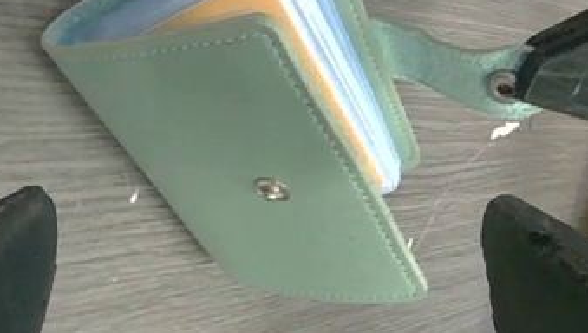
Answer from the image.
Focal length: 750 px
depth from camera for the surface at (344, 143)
I'd estimate 7.0 in.
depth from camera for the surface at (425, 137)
I'd estimate 13.3 in.
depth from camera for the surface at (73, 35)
I'd estimate 7.4 in.
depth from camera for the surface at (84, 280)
I'd estimate 8.7 in.
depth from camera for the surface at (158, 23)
I'd estimate 7.3 in.
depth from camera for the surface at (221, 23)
I'd estimate 6.4 in.
